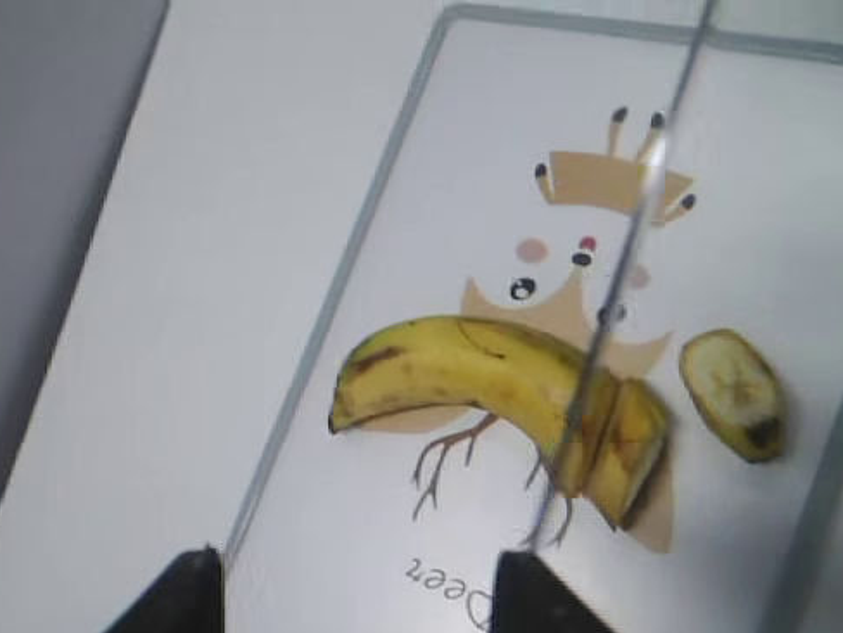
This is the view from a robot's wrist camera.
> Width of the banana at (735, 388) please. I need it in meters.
I'd estimate 0.029m.
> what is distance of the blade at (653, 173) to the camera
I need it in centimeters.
35.9cm from the camera.
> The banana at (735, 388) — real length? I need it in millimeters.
53mm or so.
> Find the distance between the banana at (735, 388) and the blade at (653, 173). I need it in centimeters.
The distance is about 10.4cm.
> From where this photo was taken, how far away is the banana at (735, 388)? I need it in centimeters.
About 30.9cm.
